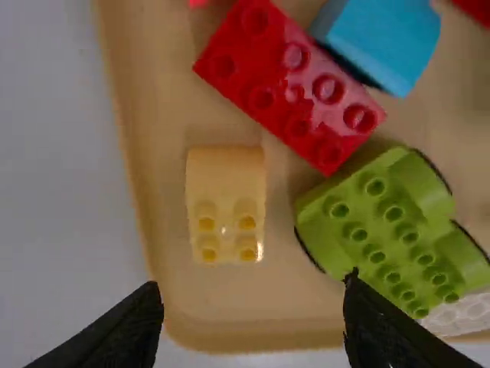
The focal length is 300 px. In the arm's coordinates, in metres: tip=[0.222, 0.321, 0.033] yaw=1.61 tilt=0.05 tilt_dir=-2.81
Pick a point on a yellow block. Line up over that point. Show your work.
Yellow block: at (227, 208)
Spot straight below the gripper: (254, 229)
Offset right in the image ≈ -0.012 m
Offset up in the image ≈ 0.011 m
Image right, in the arm's axes = (cos(yaw), sin(yaw)) = (cos(1.61), sin(1.61)) = (-0.039, 0.999)
Image up, in the arm's axes = (-sin(yaw), cos(yaw)) = (-0.999, -0.039)
Move = offset right · image right + offset up · image up = -0.012 · (-0.039, 0.999) + 0.011 · (-0.999, -0.039) = (-0.011, -0.012) m
Goal = tip + move = (0.222, 0.321) + (-0.011, -0.012) = (0.211, 0.309) m
Length of the move = √((-0.011)² + (-0.012)²) = 0.016 m
Lined up to begin with (within 0.02 m)? 0.016 < 0.02, so yes
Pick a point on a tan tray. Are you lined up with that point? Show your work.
Tan tray: at (261, 337)
Spot straight below the gripper: (254, 229)
Offset right in the image ≈ 0.003 m
Offset up in the image ≈ -0.090 m
Image right, in the arm's axes = (cos(yaw), sin(yaw)) = (cos(1.61), sin(1.61)) = (-0.039, 0.999)
Image up, in the arm's axes = (-sin(yaw), cos(yaw)) = (-0.999, -0.039)
Move = offset right · image right + offset up · image up = 0.003 · (-0.039, 0.999) + (-0.090) · (-0.999, -0.039) = (0.090, 0.007) m
Goal = tip + move = (0.222, 0.321) + (0.090, 0.007) = (0.312, 0.328) m
Length of the move = √(0.090² + 0.007²) = 0.090 m
Lined up (within 0.02 m)? 0.090 ≥ 0.02, so no
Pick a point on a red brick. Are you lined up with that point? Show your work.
Red brick: at (287, 84)
Spot straight below the gripper: (254, 229)
Offset right in the image ≈ 0.011 m
Offset up in the image ≈ 0.062 m
Image right, in the arm's axes = (cos(yaw), sin(yaw)) = (cos(1.61), sin(1.61)) = (-0.039, 0.999)
Image up, in the arm's axes = (-sin(yaw), cos(yaw)) = (-0.999, -0.039)
Move = offset right · image right + offset up · image up = 0.011 · (-0.039, 0.999) + 0.062 · (-0.999, -0.039) = (-0.062, 0.009) m
Goal = tip + move = (0.222, 0.321) + (-0.062, 0.009) = (0.160, 0.330) m
Length of the move = √((-0.062)² + 0.009²) = 0.063 m
Lined up (within 0.02 m)? 0.063 ≥ 0.02, so no
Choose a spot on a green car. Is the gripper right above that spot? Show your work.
Green car: at (390, 234)
Spot straight below the gripper: (254, 229)
Offset right in the image ≈ 0.059 m
Offset up in the image ≈ -0.001 m
Image right, in the arm's axes = (cos(yaw), sin(yaw)) = (cos(1.61), sin(1.61)) = (-0.039, 0.999)
Image up, in the arm's axes = (-sin(yaw), cos(yaw)) = (-0.999, -0.039)
Move = offset right · image right + offset up · image up = 0.059 · (-0.039, 0.999) + (-0.001) · (-0.999, -0.039) = (-0.001, 0.059) m
Goal = tip + move = (0.222, 0.321) + (-0.001, 0.059) = (0.221, 0.380) m
Length of the move = √((-0.001)² + 0.059²) = 0.059 m
Lined up (within 0.02 m)? 0.059 ≥ 0.02, so no
